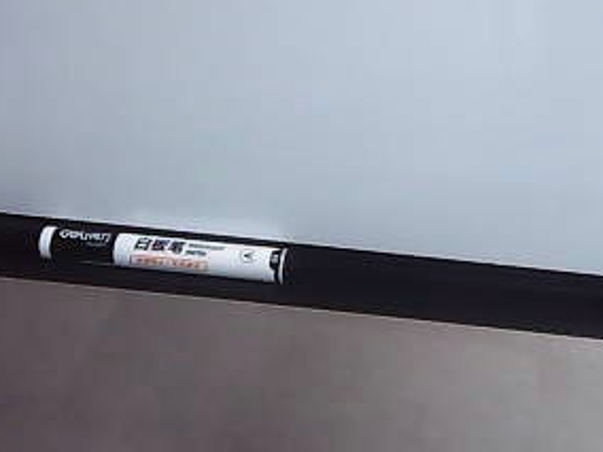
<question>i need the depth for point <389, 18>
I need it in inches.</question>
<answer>14.6 inches</answer>
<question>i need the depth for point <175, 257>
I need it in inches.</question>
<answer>16.5 inches</answer>
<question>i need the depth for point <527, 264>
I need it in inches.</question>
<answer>16.2 inches</answer>
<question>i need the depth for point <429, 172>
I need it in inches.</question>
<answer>15.8 inches</answer>
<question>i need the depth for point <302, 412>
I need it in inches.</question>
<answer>34.2 inches</answer>
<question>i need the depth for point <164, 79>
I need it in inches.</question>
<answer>16.0 inches</answer>
